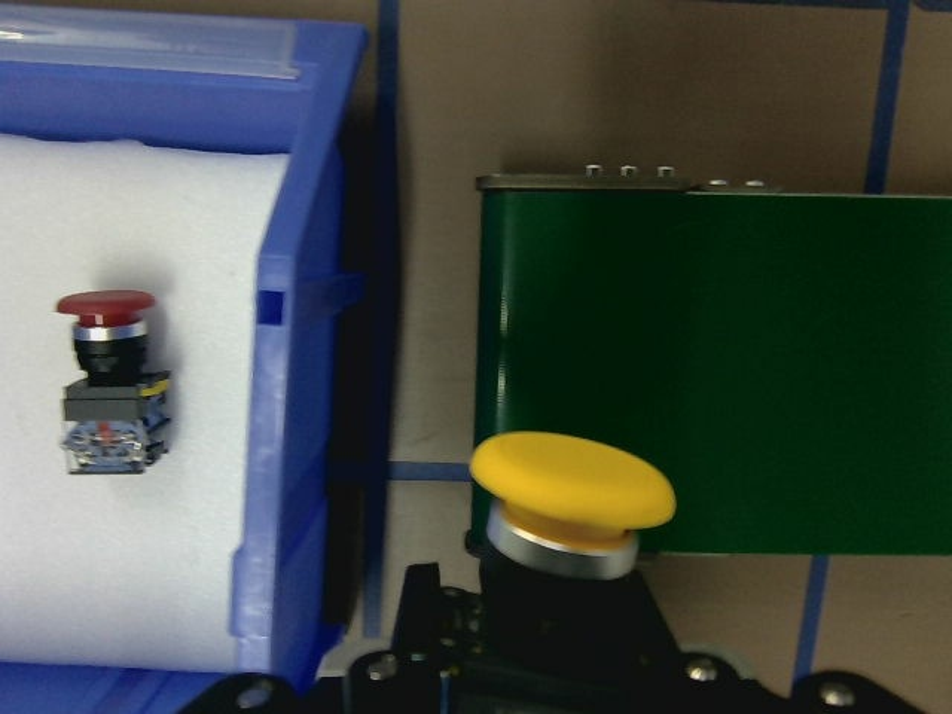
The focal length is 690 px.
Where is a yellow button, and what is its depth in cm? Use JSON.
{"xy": [589, 484], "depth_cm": 15.4}
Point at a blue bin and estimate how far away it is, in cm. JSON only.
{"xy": [216, 100], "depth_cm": 27.4}
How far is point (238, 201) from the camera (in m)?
0.305
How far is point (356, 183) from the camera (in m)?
0.317
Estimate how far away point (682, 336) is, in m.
0.266
